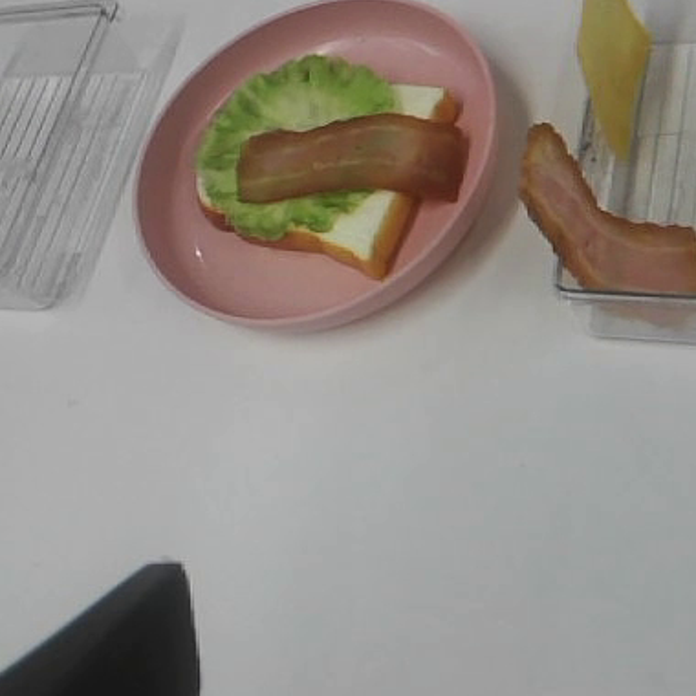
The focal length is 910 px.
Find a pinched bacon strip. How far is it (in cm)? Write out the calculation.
Position in the image: (389, 151)
Opposite edges: (240, 159), (465, 157)
Size in the image = √((465 - 240)² + (159 - 157)²) = 225 px
Real size ≈ 12.0 cm
Depth = focal length × real size / size in the image = 910 × 12.0 / 225 = 48.5 cm
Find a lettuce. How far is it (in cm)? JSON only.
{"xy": [319, 88], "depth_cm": 49.8}
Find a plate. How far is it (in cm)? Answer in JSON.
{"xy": [231, 279], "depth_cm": 48.6}
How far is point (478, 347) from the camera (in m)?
0.437
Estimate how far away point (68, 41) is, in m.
0.583
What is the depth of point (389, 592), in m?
0.398
